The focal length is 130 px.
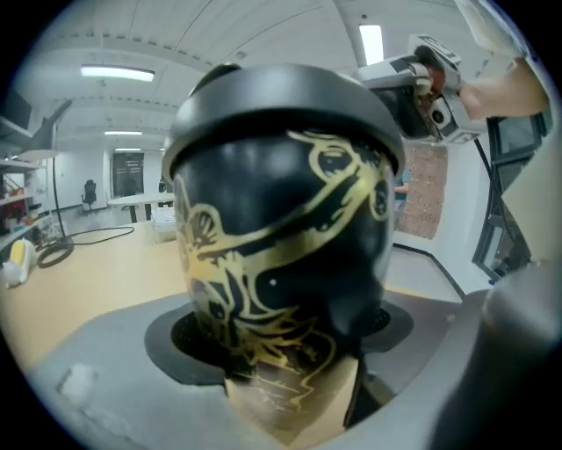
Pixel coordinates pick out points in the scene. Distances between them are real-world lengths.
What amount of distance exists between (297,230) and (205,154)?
0.207 ft

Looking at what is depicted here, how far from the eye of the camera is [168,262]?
24.5 cm

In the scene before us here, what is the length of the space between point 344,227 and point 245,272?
0.173 feet

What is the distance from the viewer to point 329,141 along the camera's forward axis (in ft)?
0.190

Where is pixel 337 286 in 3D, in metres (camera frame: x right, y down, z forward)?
(0.028, 0.032, 0.061)

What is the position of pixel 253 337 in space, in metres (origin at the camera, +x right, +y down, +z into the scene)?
(-0.017, 0.068, 0.064)

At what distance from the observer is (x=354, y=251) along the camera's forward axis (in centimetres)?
6.2

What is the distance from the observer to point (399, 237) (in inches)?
89.23

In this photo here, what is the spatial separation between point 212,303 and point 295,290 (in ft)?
0.169

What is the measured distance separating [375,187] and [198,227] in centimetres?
9.9

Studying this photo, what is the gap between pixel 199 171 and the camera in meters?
0.063

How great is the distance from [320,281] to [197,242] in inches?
2.72

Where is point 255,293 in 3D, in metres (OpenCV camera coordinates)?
(-0.014, 0.035, 0.061)

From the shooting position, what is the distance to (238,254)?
60 mm

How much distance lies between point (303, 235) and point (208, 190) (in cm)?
5.3

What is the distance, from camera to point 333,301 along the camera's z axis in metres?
0.062

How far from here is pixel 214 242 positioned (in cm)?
6.3

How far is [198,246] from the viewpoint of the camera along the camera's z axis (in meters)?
0.066
